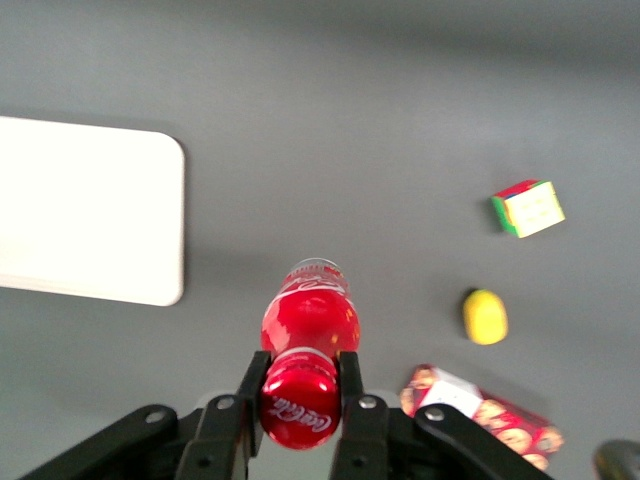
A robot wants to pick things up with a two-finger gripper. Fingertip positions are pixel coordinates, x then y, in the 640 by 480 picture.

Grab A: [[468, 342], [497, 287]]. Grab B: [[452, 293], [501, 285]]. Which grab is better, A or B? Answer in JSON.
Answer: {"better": "A", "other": "slips"}

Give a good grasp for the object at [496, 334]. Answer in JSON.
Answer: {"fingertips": [[457, 319], [505, 310]]}

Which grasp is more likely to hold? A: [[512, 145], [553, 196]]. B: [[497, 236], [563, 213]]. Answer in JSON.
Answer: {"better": "B", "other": "slips"}

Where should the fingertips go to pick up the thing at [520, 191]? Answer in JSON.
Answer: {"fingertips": [[523, 240], [534, 173]]}

